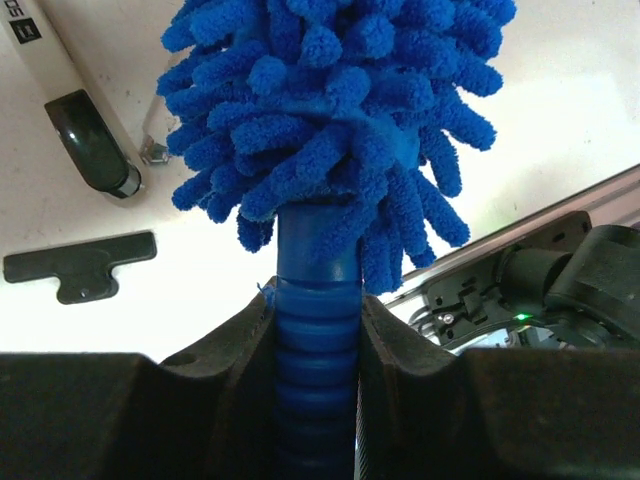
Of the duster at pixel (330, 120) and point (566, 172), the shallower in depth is the duster at pixel (330, 120).
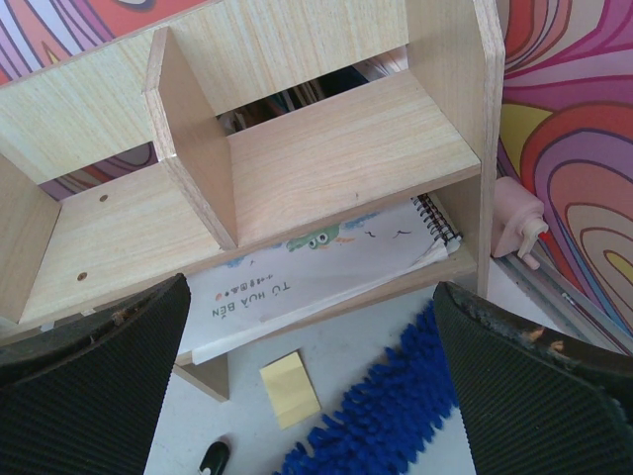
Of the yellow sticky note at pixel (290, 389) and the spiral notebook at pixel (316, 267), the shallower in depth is the spiral notebook.
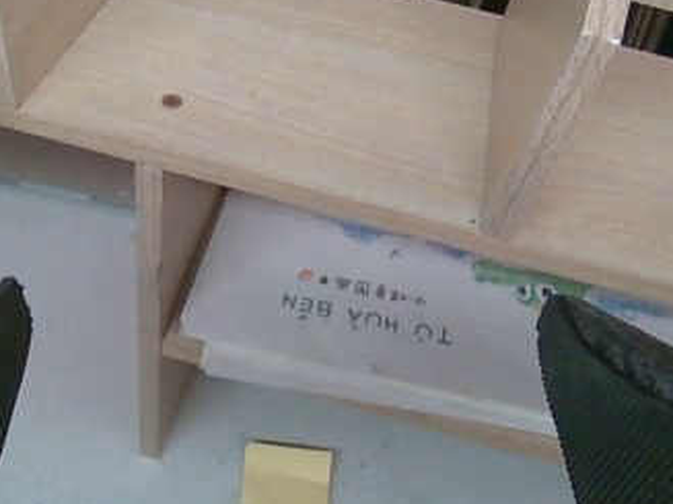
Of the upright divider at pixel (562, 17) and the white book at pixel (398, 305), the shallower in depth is the upright divider.
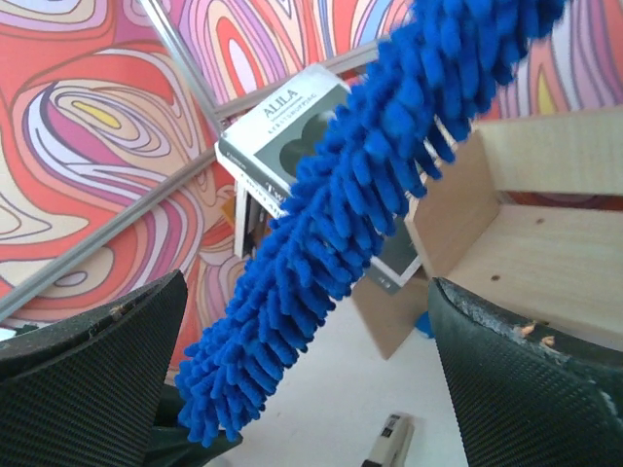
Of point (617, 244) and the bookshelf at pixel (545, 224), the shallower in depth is point (617, 244).
